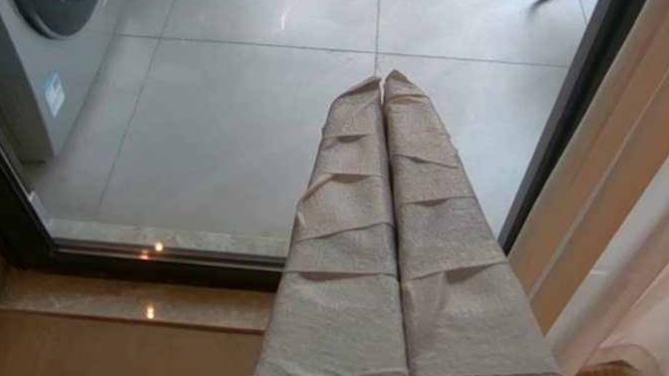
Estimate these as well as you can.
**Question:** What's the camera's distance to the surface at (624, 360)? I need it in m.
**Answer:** ~1.229 meters

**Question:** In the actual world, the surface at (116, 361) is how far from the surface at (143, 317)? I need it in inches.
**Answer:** ~3.5 inches

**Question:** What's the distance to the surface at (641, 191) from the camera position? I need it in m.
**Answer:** ~0.579 meters

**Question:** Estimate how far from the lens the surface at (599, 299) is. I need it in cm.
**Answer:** ~85.5 centimeters

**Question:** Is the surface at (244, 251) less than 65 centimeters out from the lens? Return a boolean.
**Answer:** False

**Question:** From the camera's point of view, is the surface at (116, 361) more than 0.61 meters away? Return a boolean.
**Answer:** True

